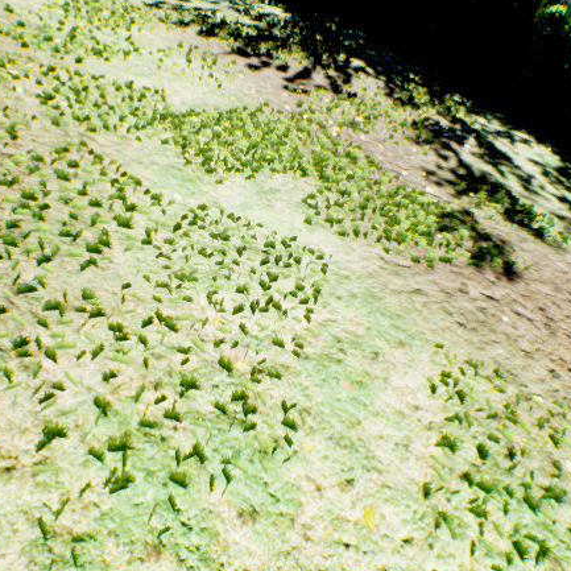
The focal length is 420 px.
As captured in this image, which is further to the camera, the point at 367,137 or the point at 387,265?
the point at 367,137

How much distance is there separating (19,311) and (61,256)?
559 millimetres

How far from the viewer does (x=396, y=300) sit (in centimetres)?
373

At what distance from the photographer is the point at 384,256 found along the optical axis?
412 centimetres

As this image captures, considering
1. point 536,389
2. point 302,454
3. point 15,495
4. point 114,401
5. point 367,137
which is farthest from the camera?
point 367,137

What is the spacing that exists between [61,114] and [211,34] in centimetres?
541

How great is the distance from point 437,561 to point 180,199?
10.6 ft

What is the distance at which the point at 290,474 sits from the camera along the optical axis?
7.63 ft

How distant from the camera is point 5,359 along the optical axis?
86.6 inches

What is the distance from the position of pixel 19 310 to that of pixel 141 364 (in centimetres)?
82

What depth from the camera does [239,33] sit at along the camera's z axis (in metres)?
8.50

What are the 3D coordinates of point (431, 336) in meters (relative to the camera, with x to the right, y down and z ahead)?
(1.18, 0.41, 3.53)

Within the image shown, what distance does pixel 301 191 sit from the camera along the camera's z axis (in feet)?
15.2

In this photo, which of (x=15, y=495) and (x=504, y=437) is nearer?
(x=15, y=495)

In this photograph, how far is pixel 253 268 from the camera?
3455mm

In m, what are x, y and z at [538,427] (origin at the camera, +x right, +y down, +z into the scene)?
(1.81, 1.01, 3.21)

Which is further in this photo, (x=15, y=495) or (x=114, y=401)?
(x=114, y=401)

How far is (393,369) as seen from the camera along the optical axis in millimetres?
3145

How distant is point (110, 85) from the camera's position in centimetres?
494

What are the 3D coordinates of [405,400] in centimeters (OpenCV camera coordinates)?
(81, 78, 298)

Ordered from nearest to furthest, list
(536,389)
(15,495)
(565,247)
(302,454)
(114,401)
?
(15,495), (114,401), (302,454), (536,389), (565,247)

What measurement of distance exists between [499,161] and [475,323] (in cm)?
466

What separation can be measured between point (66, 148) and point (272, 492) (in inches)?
136
